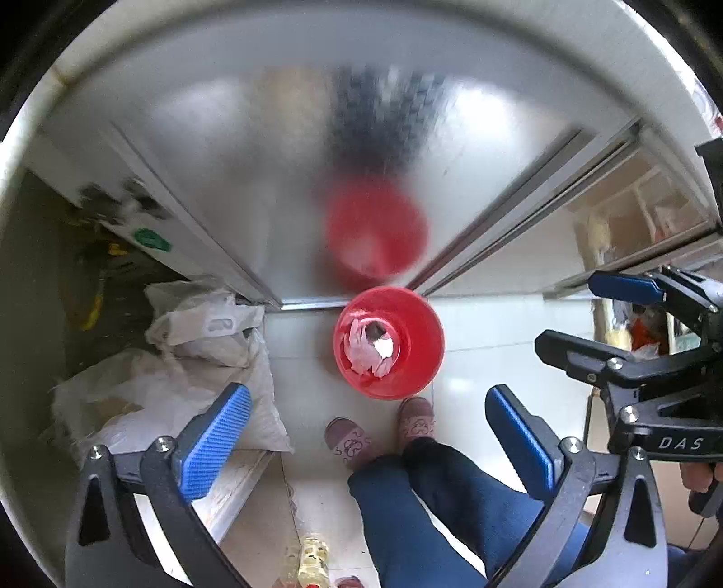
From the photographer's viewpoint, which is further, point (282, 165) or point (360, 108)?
point (282, 165)

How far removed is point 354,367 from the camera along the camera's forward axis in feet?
2.160

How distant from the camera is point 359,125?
0.449ft

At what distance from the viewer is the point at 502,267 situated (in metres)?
0.487

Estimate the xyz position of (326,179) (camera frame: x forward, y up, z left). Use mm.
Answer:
(192, 93, 29)

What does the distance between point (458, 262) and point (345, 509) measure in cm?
73.7

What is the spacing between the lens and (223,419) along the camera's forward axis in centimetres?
8.6

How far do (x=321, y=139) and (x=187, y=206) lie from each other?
133 mm

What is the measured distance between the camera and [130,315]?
0.997 feet

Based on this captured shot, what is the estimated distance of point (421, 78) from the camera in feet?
0.326

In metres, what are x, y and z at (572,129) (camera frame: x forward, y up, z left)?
(0.117, 0.116, -0.139)

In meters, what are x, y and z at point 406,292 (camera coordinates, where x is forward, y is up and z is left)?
(0.531, 0.022, -0.080)

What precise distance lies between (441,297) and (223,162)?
0.732 m

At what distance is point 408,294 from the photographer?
532 millimetres

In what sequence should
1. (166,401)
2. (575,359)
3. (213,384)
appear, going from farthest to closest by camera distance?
(213,384) → (166,401) → (575,359)

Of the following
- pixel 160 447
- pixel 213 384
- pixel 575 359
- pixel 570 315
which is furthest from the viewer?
pixel 570 315

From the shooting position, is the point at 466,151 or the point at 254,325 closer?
the point at 466,151

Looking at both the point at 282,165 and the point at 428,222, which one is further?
the point at 428,222

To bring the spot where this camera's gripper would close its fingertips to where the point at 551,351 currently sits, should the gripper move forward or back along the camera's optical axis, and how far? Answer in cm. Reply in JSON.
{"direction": "back", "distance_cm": 3.2}

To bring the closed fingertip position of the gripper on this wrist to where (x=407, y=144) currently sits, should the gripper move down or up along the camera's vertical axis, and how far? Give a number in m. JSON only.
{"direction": "up", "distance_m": 0.138}

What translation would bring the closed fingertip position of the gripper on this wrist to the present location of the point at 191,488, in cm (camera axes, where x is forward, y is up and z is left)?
(-7.3, -2.2, 5.3)

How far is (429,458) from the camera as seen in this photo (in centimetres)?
53.8

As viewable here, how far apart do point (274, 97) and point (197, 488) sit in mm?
168

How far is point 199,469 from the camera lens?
0.065 metres

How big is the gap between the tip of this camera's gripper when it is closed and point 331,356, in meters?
0.611

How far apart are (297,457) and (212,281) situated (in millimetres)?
528

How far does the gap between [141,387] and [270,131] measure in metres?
0.344
